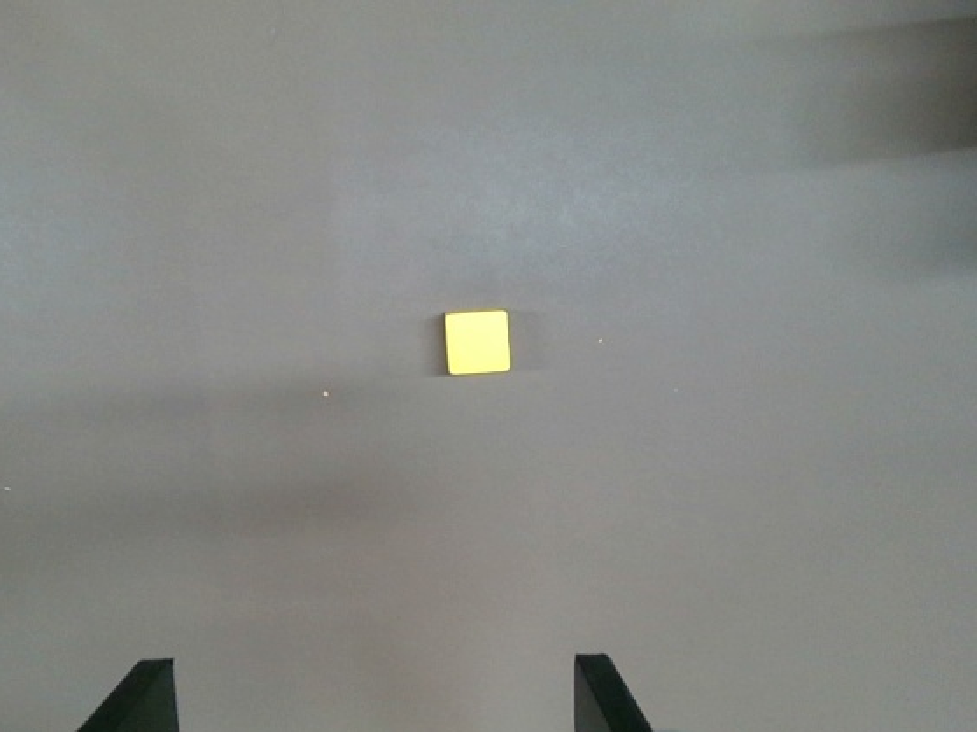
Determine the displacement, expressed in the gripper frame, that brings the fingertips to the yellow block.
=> right by 6.0 cm, up by 8.7 cm, forward by 40.3 cm
